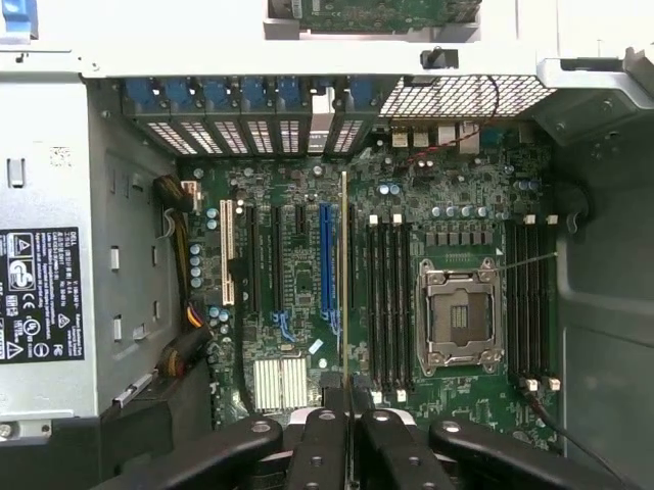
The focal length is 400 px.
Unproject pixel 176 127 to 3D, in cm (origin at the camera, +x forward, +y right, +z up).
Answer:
(25.5, -9.5, 7.8)

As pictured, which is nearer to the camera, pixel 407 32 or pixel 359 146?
pixel 359 146

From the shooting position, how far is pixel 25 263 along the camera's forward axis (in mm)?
191

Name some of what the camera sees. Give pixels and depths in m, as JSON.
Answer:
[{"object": "motherboard", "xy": [296, 277], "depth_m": 0.346}, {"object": "ram", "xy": [375, 296], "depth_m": 0.348}, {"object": "socket", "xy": [456, 315], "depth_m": 0.352}]

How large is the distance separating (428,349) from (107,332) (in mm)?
251

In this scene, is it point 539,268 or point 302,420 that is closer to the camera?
point 302,420

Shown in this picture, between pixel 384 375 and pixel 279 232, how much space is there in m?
0.152

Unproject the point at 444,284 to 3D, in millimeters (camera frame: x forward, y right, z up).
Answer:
(350, 103, -30)

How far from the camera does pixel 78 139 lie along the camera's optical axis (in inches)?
7.59

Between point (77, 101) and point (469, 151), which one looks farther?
point (469, 151)

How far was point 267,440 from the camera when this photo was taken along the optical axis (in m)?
0.095

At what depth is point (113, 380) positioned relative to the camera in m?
0.212

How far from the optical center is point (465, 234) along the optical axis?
349 mm

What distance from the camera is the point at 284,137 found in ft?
0.941

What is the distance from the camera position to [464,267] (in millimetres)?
354

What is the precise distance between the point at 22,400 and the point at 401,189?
0.293 m

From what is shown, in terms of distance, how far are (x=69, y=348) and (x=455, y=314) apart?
0.286 metres

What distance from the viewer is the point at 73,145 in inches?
7.58
